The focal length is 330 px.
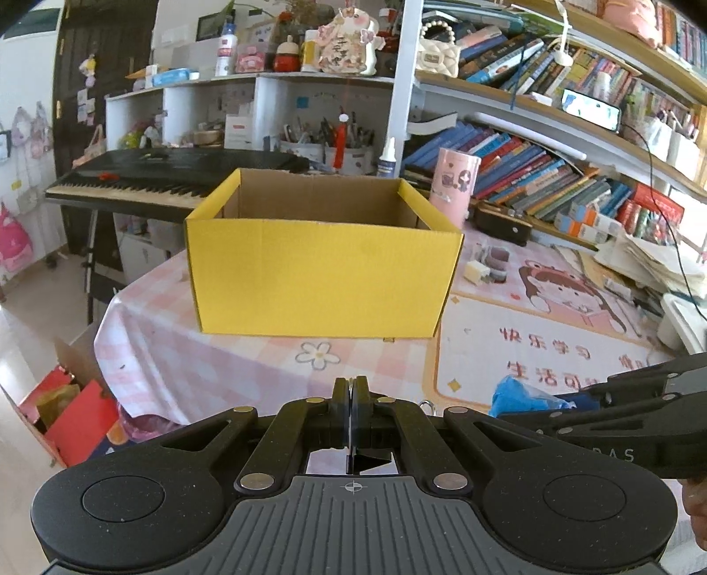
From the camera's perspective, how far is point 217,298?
278 mm

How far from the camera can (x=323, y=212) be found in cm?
45.7

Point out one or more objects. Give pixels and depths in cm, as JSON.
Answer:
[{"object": "keyboard", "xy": [146, 177], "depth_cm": 70.5}, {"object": "open yellow cardboard box", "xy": [323, 266], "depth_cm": 27.3}, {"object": "blue roll", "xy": [526, 396], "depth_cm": 17.5}]

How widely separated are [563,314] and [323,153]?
2.514ft

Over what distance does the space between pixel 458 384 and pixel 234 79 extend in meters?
1.02

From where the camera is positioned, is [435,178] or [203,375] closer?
[203,375]

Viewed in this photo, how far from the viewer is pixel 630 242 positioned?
1.884 ft

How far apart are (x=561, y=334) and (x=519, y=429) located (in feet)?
1.25

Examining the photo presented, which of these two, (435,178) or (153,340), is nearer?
(153,340)

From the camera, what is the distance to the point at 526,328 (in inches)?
15.06

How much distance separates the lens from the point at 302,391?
0.28 meters

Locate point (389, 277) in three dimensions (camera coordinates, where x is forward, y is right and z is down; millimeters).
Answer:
(289, 30, -24)

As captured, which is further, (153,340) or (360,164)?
(360,164)

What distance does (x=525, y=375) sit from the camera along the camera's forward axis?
30.7 cm

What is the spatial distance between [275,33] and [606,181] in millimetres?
1087

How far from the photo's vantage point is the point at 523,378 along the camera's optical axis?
30.2 centimetres

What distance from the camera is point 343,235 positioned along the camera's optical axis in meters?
0.26

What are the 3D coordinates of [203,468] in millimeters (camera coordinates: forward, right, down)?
(60, -33, 35)
